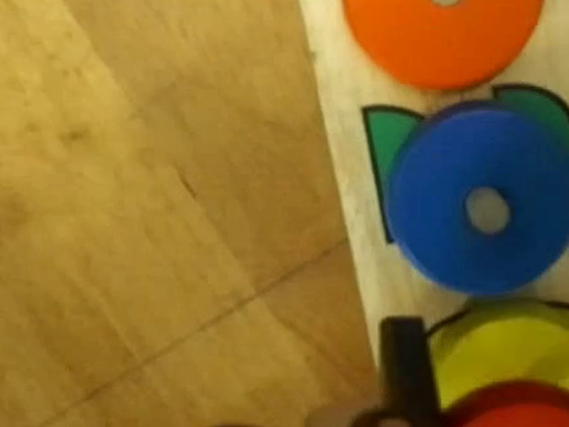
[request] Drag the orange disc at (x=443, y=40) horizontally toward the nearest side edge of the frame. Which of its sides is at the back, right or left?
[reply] left
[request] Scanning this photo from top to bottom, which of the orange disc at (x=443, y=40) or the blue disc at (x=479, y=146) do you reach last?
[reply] the blue disc
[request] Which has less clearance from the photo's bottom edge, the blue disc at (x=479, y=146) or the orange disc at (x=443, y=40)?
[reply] the blue disc
